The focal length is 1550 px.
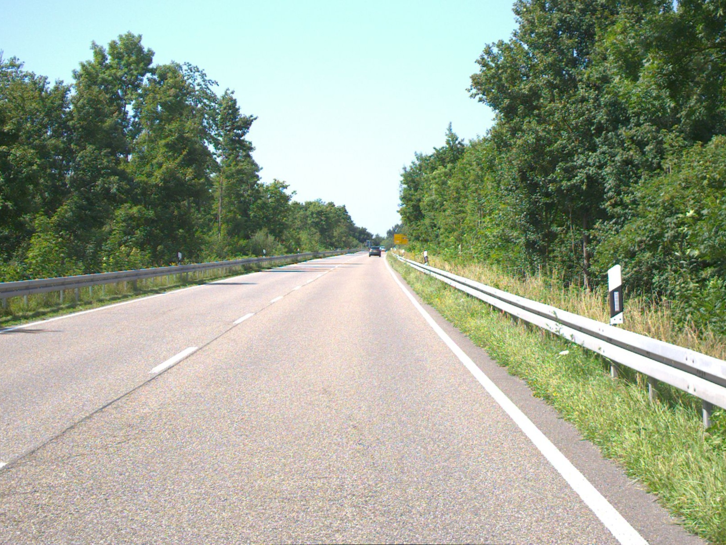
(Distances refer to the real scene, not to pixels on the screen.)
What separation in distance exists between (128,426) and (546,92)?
3288cm

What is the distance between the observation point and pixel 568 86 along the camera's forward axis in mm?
44350

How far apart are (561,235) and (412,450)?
3855 cm

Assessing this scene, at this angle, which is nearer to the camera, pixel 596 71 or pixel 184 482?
pixel 184 482

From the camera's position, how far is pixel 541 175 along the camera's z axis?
4928 centimetres

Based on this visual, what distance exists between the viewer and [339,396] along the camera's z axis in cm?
1590

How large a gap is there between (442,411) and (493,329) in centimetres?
921

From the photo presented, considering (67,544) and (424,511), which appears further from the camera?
(424,511)

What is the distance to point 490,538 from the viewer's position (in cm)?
827

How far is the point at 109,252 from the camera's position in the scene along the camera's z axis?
229 ft

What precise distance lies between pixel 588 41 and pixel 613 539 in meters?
36.4

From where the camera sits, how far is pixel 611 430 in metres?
11.8

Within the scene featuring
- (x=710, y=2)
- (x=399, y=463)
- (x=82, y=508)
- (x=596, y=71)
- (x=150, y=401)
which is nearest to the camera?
(x=82, y=508)

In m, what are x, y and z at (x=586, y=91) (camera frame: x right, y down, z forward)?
(6.36, -5.10, 44.17)

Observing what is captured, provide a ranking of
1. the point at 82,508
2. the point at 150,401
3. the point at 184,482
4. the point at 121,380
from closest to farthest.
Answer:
1. the point at 82,508
2. the point at 184,482
3. the point at 150,401
4. the point at 121,380

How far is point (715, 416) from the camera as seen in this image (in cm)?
1092

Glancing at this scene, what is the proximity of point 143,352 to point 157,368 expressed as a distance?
3.17 metres

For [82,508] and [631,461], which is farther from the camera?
[631,461]

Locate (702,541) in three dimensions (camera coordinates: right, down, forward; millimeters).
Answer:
(1752, 1377, 8016)

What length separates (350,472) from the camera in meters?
10.6

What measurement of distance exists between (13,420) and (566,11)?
33.4 m

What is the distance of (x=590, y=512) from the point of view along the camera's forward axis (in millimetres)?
9130

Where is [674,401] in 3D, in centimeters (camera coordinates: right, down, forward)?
(256, 105, 1275)
